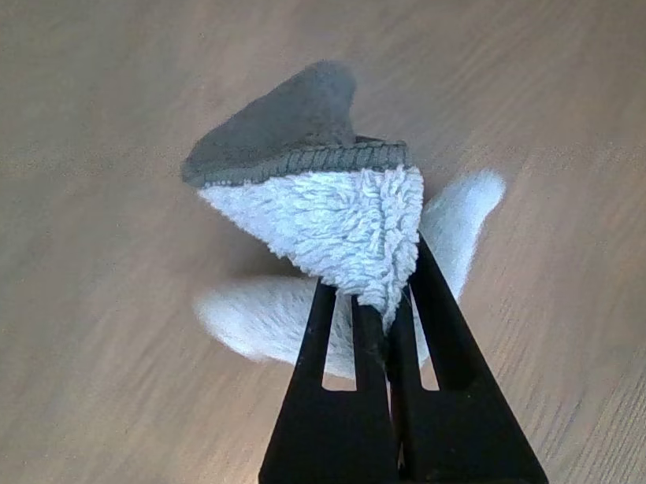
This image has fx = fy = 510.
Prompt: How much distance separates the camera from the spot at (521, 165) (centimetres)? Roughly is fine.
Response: 30 centimetres.

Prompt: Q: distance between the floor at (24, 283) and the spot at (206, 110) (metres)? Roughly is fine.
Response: I get 0.14 metres.

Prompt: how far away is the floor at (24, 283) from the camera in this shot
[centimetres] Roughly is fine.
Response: Somewhere near 30 centimetres.

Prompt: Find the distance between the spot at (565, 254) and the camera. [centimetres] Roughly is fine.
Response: Somewhere near 31 centimetres.

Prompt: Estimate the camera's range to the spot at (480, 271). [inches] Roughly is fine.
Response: Estimated at 12 inches.

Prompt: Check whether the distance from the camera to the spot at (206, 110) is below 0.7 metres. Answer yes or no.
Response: Yes

